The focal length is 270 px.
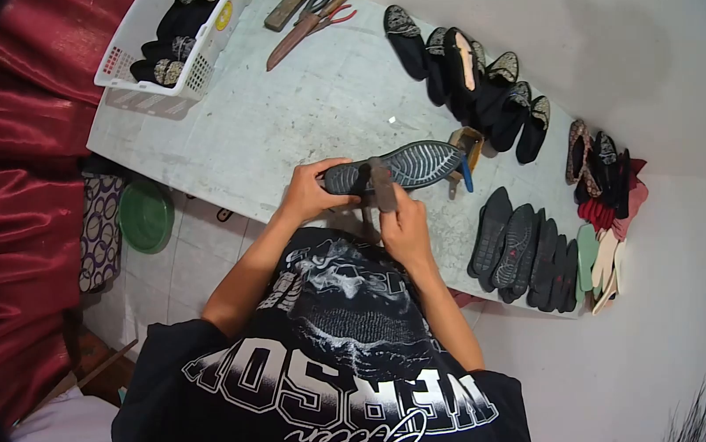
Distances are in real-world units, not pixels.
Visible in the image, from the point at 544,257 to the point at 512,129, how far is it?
1.316 ft

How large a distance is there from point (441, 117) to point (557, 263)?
60.8cm

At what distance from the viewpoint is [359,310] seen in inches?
12.27

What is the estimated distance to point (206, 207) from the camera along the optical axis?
4.470ft

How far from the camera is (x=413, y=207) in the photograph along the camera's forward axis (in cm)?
37.3

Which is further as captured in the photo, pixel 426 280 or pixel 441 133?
pixel 441 133

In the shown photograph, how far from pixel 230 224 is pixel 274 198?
0.886m

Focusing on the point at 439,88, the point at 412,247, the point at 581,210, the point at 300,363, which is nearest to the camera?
the point at 300,363

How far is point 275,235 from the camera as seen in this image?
1.430 feet

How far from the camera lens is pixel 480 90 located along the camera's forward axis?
557mm

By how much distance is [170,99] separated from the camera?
57.8 cm

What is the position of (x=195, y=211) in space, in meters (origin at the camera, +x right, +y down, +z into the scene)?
(-0.898, -0.048, 1.359)

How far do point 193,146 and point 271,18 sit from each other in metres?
0.398

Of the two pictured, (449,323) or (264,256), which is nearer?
(449,323)

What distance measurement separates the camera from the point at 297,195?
0.448m

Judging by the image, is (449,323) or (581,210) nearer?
(449,323)

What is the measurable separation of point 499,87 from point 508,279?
20.42 inches

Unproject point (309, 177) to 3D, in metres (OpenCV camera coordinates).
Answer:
(-0.073, -0.073, 0.449)

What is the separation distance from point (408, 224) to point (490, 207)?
1.379 feet

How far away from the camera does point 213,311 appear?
1.172 ft

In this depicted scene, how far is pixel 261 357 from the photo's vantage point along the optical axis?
0.659 feet

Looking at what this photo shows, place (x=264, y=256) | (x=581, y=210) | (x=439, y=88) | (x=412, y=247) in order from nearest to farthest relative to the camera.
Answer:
(x=412, y=247) < (x=264, y=256) < (x=439, y=88) < (x=581, y=210)

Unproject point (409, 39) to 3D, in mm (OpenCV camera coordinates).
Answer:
(146, -487, 599)
